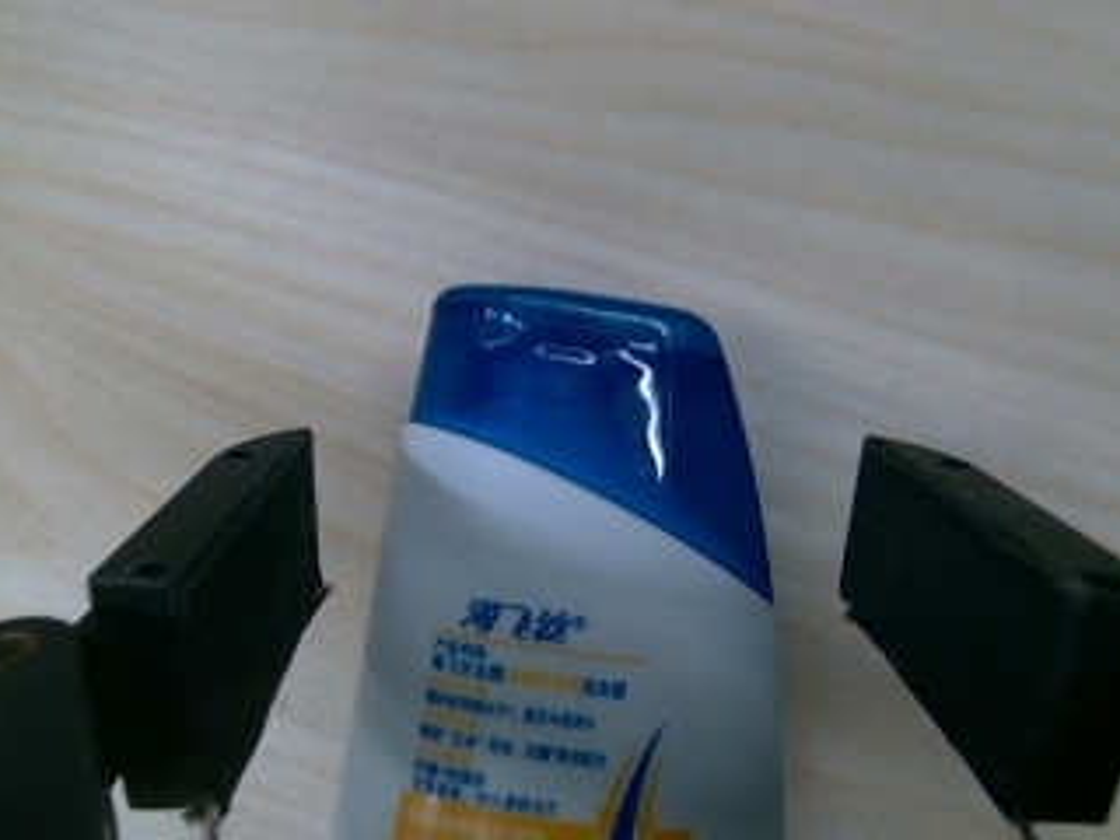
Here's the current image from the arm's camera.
In image coordinates where y increases downward, which object has the smaller y value: the blue cap at (572, 376) or the bottle at (565, 715)? the blue cap
If a loop walks image rows from top to bottom, which of the bottle at (565, 715) or the blue cap at (572, 376) does it hit last? the bottle
